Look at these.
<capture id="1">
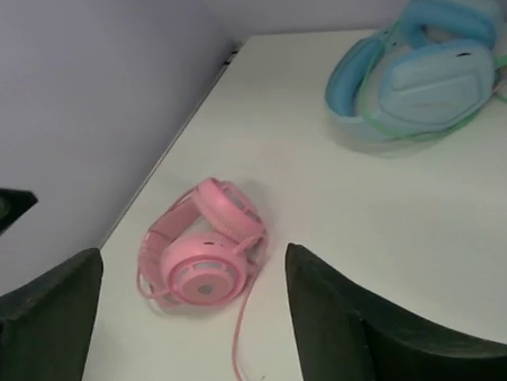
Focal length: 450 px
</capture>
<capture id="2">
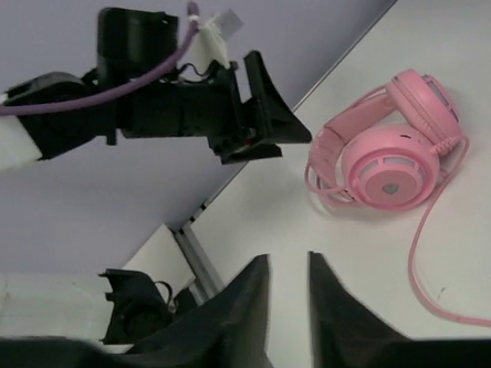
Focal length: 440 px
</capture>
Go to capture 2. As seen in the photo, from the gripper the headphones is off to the right.
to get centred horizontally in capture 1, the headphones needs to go left.
